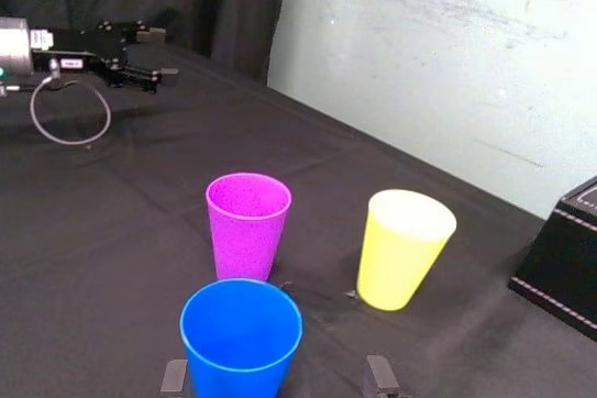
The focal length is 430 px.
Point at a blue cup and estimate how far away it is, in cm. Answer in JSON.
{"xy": [241, 327], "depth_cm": 27.0}
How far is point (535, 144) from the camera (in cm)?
68.8
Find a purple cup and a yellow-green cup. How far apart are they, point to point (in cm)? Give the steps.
Purple cup: at (249, 202), depth ≈ 36.0 cm
Yellow-green cup: at (393, 276), depth ≈ 32.3 cm
Gap across the image ≈ 12.2 cm
Depth gap = 36.0 - 32.3 = 3.7 cm
Straight-line distance = √(gap across the image² + depth gap²) = √(12.2² + 3.7²) = 12.7 cm
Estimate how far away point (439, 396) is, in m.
0.292
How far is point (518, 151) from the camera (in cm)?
71.2
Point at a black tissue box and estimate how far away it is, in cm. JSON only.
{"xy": [556, 276], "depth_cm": 34.7}
